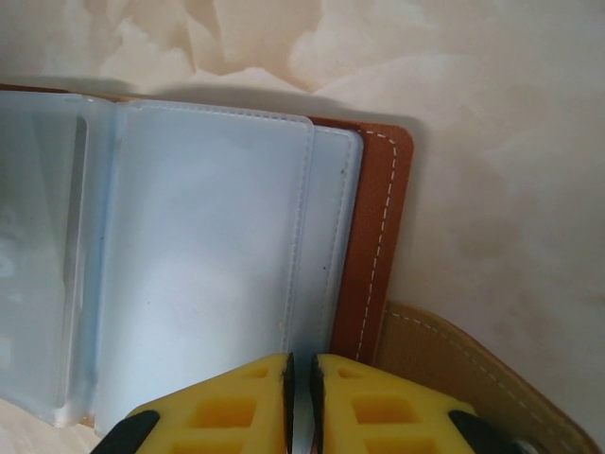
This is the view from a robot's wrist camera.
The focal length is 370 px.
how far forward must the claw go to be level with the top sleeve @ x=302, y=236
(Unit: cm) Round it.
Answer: 1
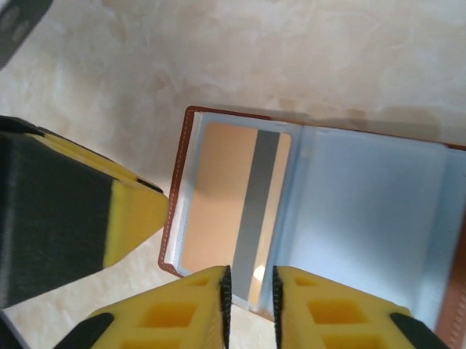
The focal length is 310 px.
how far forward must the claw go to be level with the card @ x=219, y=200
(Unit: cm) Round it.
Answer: 7
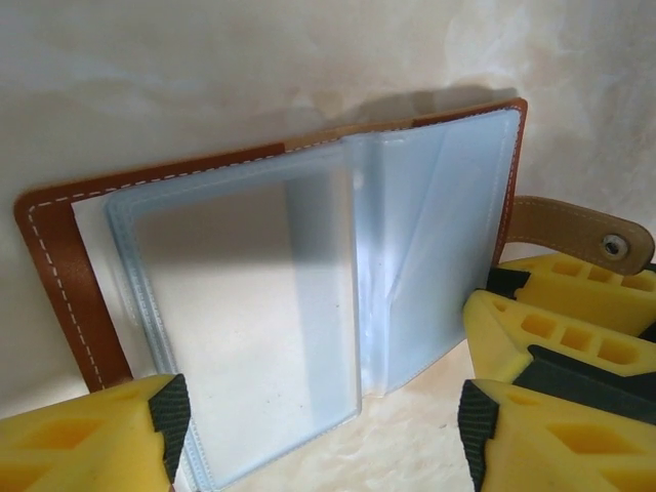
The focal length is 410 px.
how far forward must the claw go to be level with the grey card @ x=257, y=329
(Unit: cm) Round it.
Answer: 3
